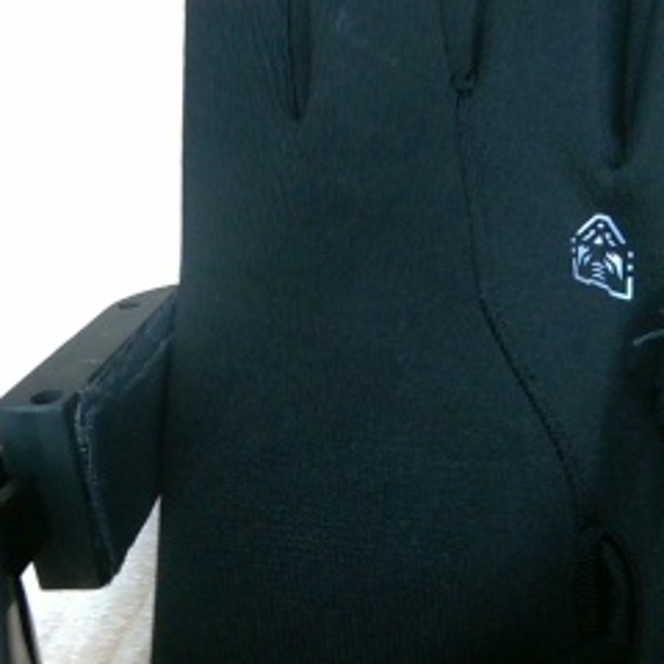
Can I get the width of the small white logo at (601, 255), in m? ~0.010 m
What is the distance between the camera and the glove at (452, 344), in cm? ~9.3 cm
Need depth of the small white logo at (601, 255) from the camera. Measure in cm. ~9.9 cm
